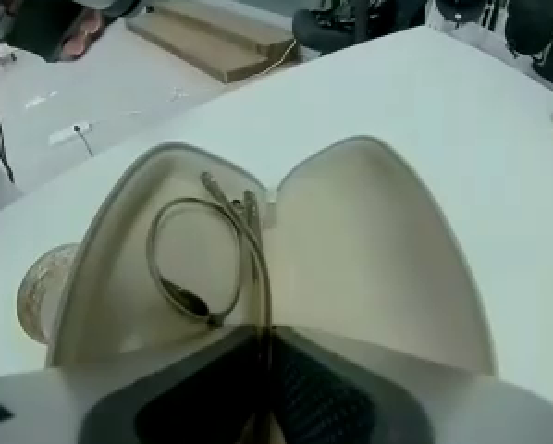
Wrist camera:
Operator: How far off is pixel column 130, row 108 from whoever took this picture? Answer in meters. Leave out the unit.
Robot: 1.432
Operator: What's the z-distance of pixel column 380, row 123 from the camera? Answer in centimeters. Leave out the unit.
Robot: 23.8
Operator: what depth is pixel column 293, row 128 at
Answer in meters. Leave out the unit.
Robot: 0.222
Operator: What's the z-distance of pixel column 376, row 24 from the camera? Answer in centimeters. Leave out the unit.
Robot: 106.3
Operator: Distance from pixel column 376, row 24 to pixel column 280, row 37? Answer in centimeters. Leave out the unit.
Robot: 84.9
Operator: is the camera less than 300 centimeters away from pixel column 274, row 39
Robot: yep
